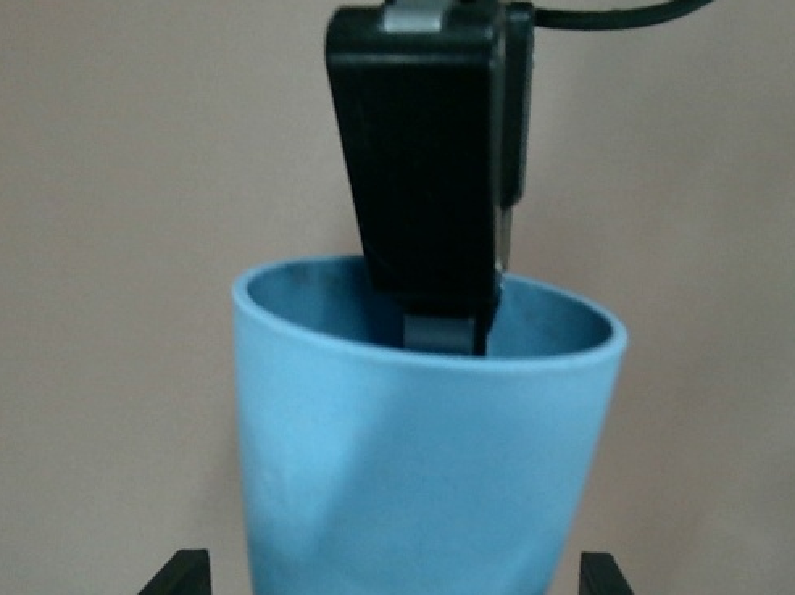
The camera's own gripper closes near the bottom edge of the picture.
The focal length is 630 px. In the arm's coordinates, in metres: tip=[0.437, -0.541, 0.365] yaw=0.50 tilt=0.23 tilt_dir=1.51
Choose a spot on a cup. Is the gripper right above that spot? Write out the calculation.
Cup: at (413, 479)
Where the gripper would land: (390, 568)
Offset right in the picture ≈ 0.006 m
Offset up in the picture ≈ 0.028 m
Picture right, in the arm's axes = (cos(yaw), sin(yaw)) = (cos(0.50), sin(0.50)) = (0.878, 0.479)
Picture up, in the arm's axes = (-sin(yaw), cos(yaw)) = (-0.479, 0.878)
Move = offset right × picture right + offset up × picture up = 0.006 × (0.878, 0.479) + 0.028 × (-0.479, 0.878) = (-0.008, 0.027) m
Target = tip + move = (0.437, -0.541) + (-0.008, 0.027) = (0.429, -0.514) m
Distance to move = √((-0.008)² + 0.027²) = 0.028 m
Lined up (within 0.02 m)? 0.028 ≥ 0.02, so no
